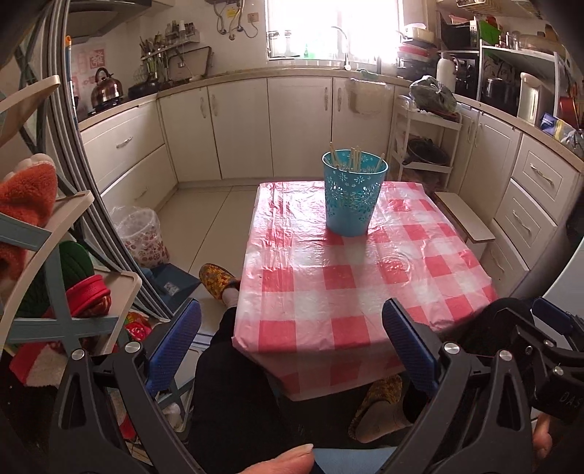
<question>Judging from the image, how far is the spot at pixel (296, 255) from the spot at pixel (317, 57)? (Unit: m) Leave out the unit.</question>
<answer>1.70</answer>
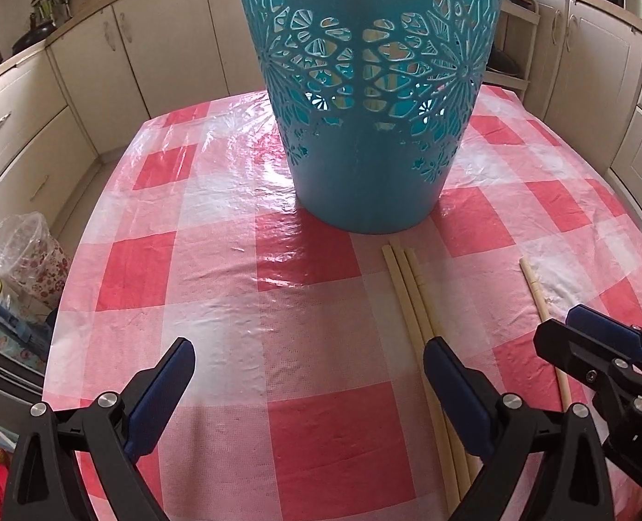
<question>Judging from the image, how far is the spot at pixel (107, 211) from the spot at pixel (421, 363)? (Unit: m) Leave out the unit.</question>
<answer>0.25</answer>
